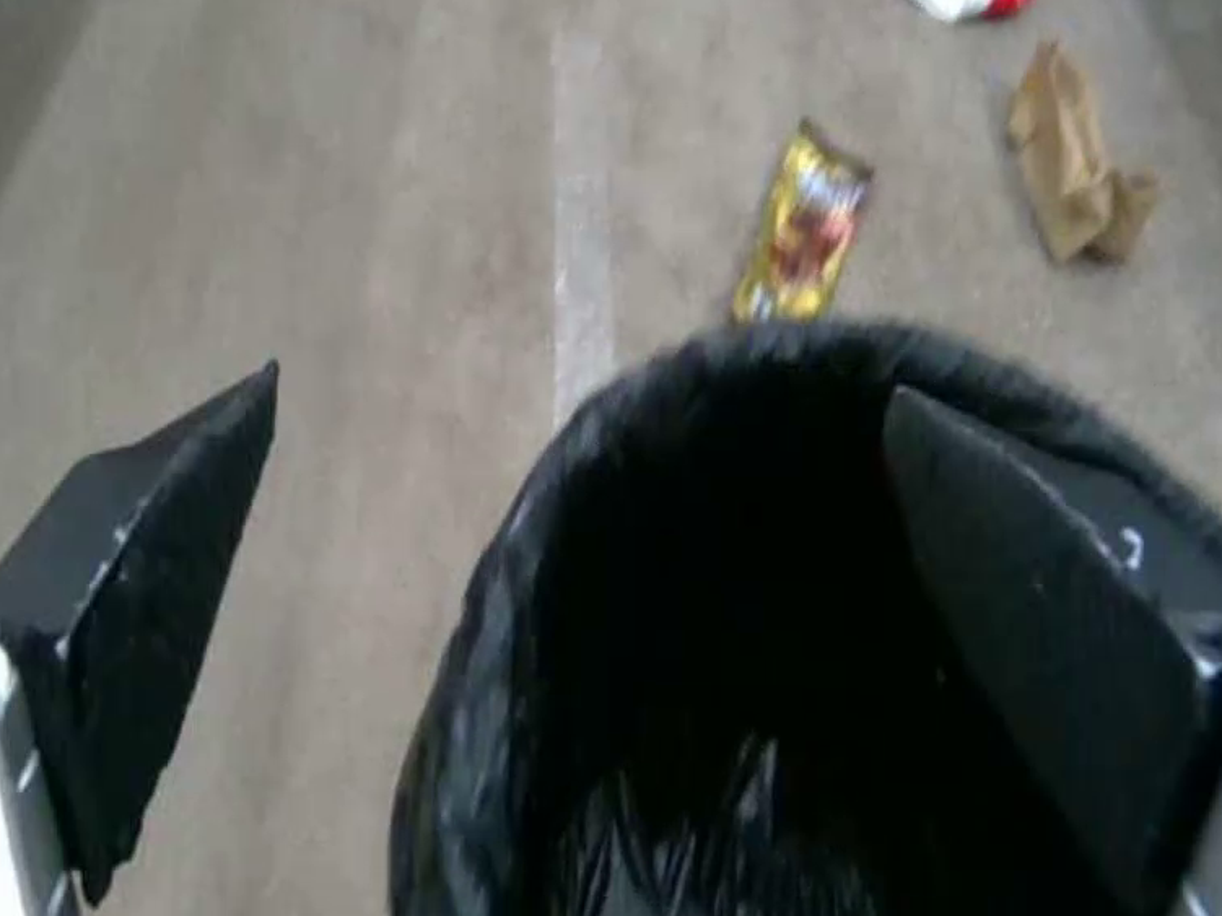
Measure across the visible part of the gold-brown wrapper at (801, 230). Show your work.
Real size ~ 7.9 cm
Edge pixels: (761, 217), (850, 246)
Size in the image = sqrt((850 - 761)**2 + (246 - 217)**2) = 94 px
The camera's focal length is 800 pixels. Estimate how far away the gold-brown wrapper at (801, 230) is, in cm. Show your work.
Depth = focal length * real size / size in the image = 800 * 7.9 / 94 = 67.2 cm
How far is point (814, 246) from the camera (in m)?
0.664
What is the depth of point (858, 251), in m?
0.675
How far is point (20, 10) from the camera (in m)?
0.718
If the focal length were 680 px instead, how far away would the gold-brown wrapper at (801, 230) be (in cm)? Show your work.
Depth = focal length * real size / size in the image = 680 * 7.9 / 94 = 57.1 cm
